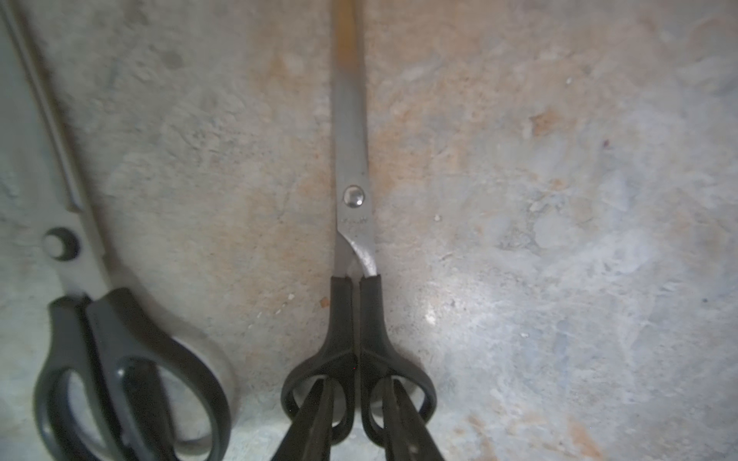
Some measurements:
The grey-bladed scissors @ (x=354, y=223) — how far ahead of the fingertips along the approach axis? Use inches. around 0.5 in
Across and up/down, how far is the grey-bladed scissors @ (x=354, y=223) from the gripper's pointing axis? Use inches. 0.1 in to the left, 2.1 in up
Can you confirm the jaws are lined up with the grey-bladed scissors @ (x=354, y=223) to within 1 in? no
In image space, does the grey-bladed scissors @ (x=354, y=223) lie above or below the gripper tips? above
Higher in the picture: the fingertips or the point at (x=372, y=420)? the fingertips
